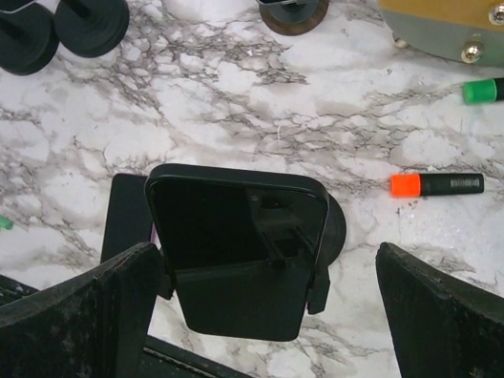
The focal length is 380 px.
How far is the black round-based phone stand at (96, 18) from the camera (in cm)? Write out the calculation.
True size ≈ 11.1 cm
Edge pixels: (56, 25), (129, 13)
Size in the image = √((129 − 56)² + (25 − 13)²) = 74 px
Depth = focal length × true size / size in the image = 380 × 11.1 / 74 = 57.0 cm
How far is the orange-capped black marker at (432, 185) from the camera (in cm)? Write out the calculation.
True size ≈ 10.5 cm
Edge pixels: (391, 185), (483, 185)
Size in the image = 483 − 391 = 92 px
Depth = focal length × true size / size in the image = 380 × 10.5 / 92 = 43.4 cm
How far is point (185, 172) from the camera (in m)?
0.14
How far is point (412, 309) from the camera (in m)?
0.11
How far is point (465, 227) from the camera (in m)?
0.44
